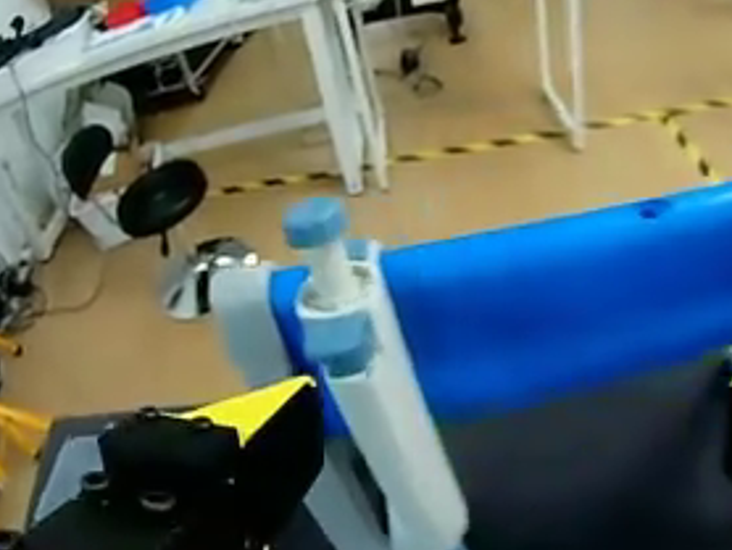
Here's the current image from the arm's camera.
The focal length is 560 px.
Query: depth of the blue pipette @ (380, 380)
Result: 159 mm.
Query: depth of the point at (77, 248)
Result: 2256 mm.
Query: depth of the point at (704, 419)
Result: 359 mm.
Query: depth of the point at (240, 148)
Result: 2479 mm.
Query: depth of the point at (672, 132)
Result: 1779 mm.
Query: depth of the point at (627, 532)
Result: 326 mm.
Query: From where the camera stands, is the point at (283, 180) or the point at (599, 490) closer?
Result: The point at (599, 490).
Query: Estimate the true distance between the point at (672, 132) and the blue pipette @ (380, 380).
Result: 2038 mm.
